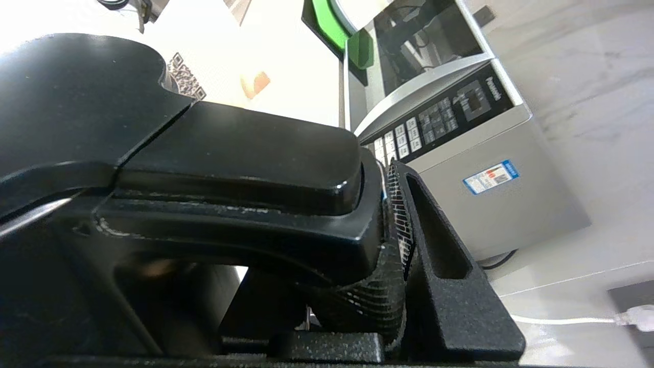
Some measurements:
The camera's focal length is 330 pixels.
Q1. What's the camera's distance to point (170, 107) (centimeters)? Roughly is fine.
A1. 7 centimeters

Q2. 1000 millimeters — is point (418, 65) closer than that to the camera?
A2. yes

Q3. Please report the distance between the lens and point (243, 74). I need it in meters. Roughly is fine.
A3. 0.25 meters

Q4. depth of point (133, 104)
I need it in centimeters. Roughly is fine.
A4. 7 centimeters

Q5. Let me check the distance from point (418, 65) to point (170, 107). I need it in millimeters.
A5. 523 millimeters

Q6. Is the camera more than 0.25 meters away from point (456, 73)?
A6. yes

